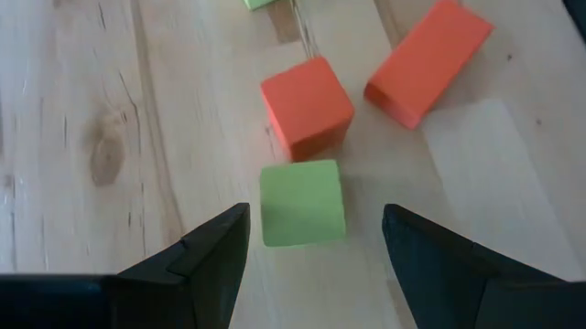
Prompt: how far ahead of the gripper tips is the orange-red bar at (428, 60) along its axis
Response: 4 centimeters

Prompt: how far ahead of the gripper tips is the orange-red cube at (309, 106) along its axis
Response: 2 centimeters

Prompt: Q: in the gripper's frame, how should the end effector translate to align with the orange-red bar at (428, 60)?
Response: 5 centimeters to the right, 6 centimeters up

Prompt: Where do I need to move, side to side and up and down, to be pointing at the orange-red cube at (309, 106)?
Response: 0 centimeters to the left, 4 centimeters up

